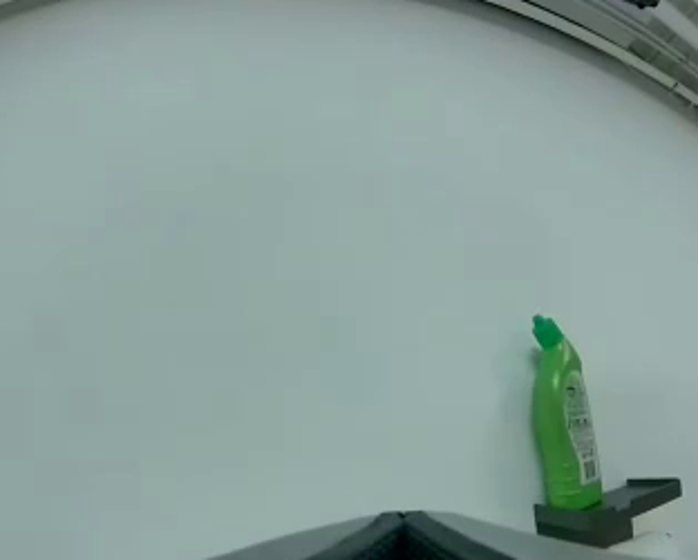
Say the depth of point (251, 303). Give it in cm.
38.5 cm
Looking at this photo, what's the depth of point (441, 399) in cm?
35.2 cm
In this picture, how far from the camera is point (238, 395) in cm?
33.4 cm
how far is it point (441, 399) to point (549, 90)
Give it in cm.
89.2 cm
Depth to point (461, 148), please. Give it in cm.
57.0 cm
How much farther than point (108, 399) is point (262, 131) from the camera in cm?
21.0 cm
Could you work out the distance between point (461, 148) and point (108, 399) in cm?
63.1 cm
